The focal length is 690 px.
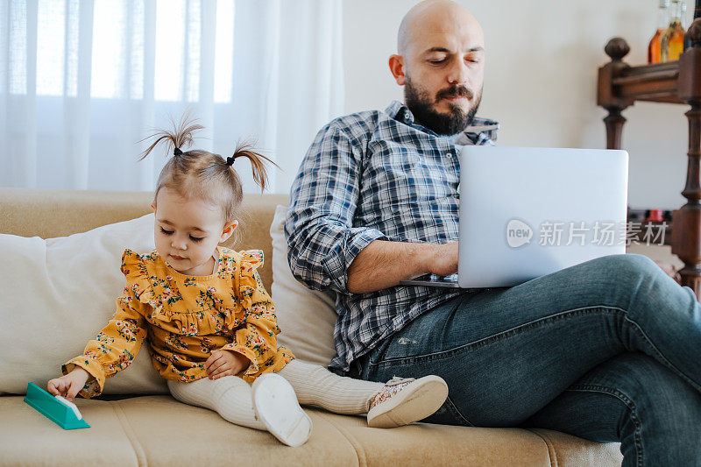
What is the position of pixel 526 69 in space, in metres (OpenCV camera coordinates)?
(0.61, -0.57, 2.37)

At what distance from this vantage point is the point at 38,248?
4.37 ft

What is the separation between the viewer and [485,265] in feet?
3.58

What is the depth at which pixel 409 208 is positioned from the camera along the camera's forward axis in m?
1.44

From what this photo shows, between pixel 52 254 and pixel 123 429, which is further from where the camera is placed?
pixel 52 254

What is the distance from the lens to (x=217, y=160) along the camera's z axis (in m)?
1.27

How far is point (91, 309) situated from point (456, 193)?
78 cm

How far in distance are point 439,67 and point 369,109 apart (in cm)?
59

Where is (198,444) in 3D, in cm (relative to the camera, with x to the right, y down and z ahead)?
(-22, 31, 100)

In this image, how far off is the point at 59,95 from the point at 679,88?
1.82 m

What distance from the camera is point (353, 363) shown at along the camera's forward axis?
53.9 inches

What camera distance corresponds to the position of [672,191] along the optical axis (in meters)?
2.65

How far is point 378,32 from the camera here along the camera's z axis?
7.09 ft

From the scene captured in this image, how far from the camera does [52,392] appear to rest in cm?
108

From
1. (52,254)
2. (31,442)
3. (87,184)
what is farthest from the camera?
(87,184)

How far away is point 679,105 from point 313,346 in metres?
1.95

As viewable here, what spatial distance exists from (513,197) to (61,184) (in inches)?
51.5

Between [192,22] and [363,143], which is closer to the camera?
[363,143]

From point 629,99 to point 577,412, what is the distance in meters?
1.57

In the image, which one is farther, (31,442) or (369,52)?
(369,52)

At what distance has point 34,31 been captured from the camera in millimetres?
1786

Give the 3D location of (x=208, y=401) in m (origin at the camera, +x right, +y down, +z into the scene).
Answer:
(-0.24, 0.29, 1.18)

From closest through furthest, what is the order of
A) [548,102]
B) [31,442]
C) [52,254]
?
[31,442] < [52,254] < [548,102]
